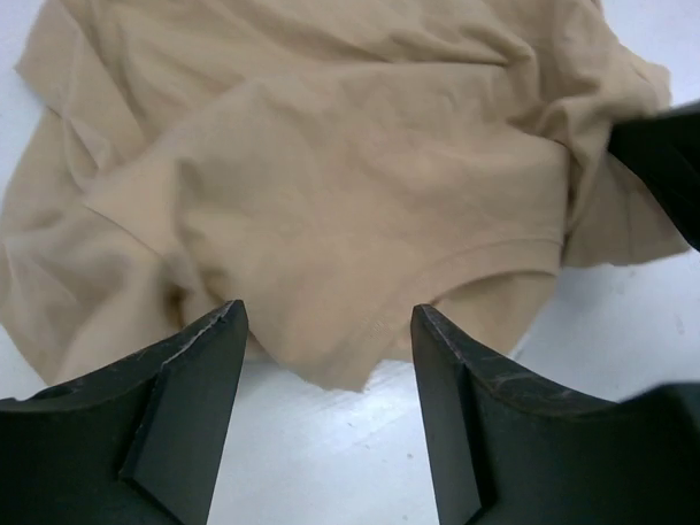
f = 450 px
the spot at pixel column 278, row 450 camera distance	27.4 centimetres
the spot at pixel column 286, row 13 camera distance	25.6 centimetres
lens-to-spot at pixel column 635, row 184 distance	24.0 centimetres
farther from camera (the spot at pixel column 485, row 123 vs the spot at pixel column 182, row 239)	the spot at pixel column 485, row 123
measured depth of the spot at pixel column 271, row 441	27.3 centimetres
the spot at pixel column 433, row 263 / the spot at pixel column 278, row 450 distance	14.7 centimetres
the spot at pixel column 433, row 263 depth estimate	25.3 centimetres
